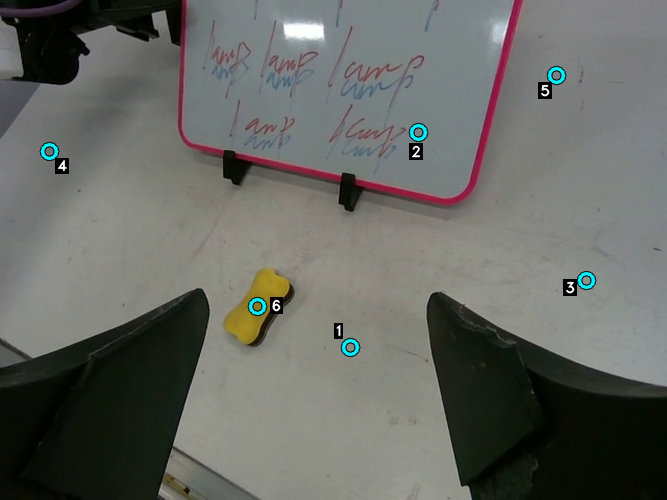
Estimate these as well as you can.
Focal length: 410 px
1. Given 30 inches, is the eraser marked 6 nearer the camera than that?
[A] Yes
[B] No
A
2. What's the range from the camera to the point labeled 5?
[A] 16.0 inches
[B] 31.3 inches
A
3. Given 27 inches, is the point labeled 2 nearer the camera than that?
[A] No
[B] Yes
B
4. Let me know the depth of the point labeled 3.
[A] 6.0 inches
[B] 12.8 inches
B
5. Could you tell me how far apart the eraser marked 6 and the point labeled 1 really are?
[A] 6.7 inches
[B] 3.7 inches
B
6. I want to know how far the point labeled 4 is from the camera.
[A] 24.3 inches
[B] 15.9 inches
A
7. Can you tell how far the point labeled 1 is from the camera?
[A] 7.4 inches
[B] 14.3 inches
B
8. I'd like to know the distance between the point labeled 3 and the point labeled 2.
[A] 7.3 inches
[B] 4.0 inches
A
